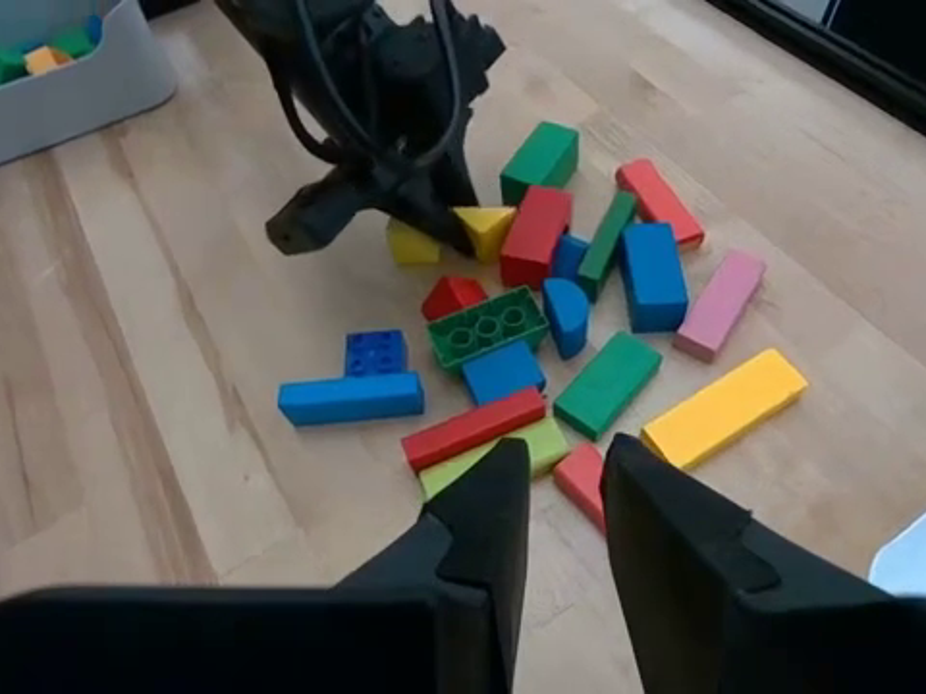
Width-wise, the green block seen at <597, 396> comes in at 3 centimetres.
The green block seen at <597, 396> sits 34 centimetres from the camera.
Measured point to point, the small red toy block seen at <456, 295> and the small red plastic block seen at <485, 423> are 9 centimetres apart.
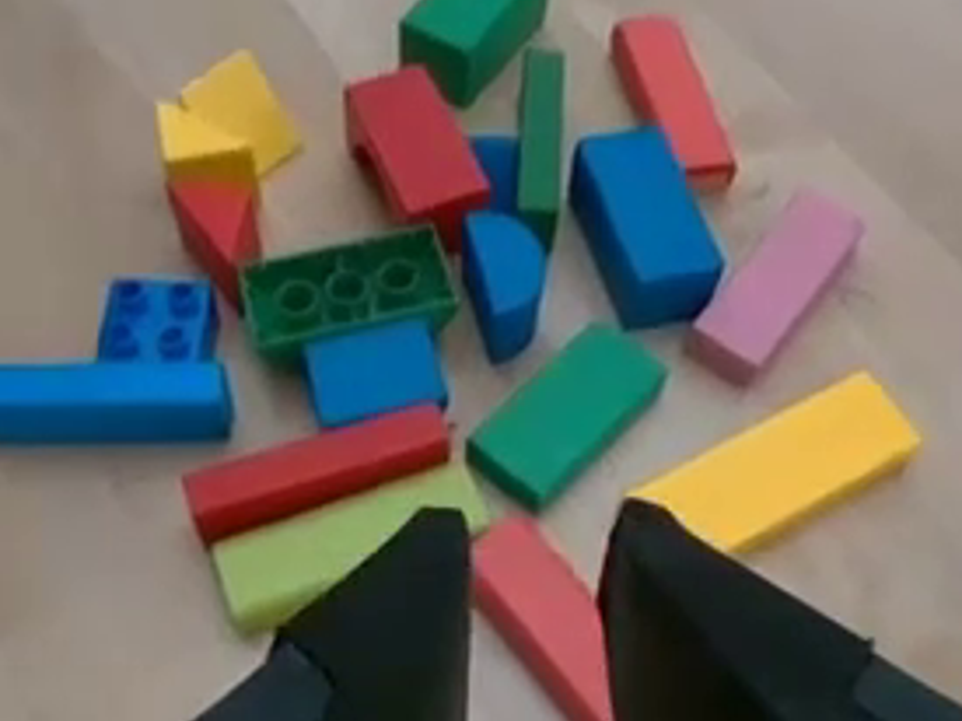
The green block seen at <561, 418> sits 34 centimetres from the camera.
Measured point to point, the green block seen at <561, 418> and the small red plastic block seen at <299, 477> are 8 centimetres apart.
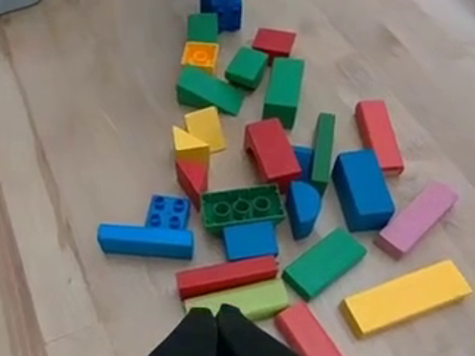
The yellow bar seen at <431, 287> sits 35 centimetres from the camera.
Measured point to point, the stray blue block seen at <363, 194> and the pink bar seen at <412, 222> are 5 centimetres apart.
